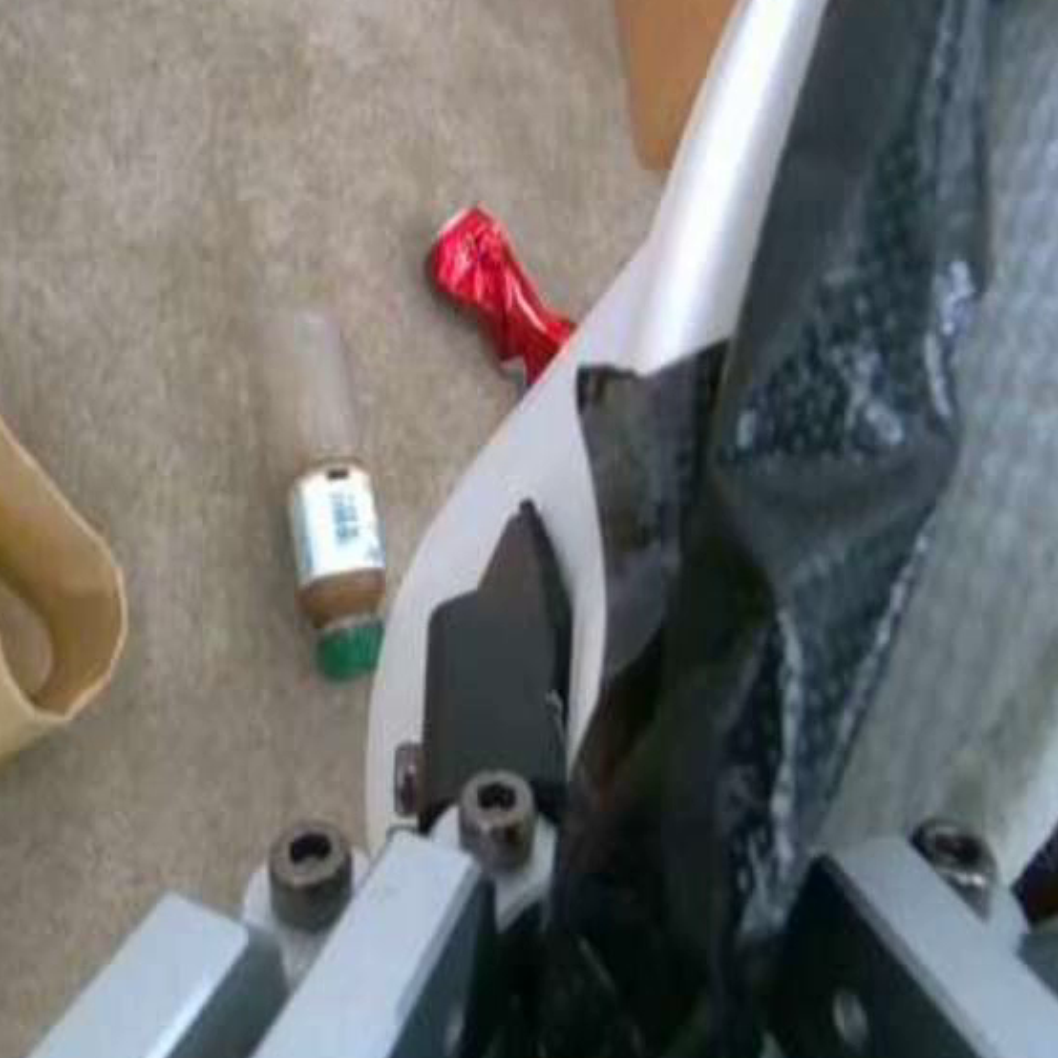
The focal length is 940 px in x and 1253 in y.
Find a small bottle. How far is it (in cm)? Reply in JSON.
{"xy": [321, 474], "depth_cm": 55.2}
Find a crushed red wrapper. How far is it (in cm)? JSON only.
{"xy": [474, 264], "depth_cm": 67.8}
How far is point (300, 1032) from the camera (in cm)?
7.2
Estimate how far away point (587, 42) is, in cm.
91.7
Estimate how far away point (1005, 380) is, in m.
0.112
